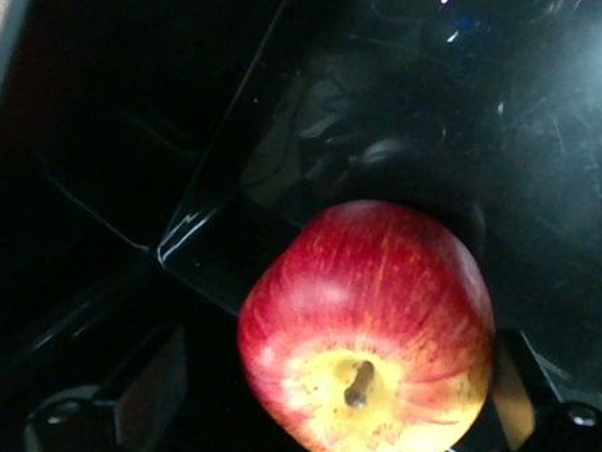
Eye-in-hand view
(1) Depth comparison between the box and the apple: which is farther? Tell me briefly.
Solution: That's the box.
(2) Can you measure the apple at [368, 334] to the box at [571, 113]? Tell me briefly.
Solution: About 9.6 cm, straight-line.
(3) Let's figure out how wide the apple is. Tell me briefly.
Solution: It measures about 6.8 cm.
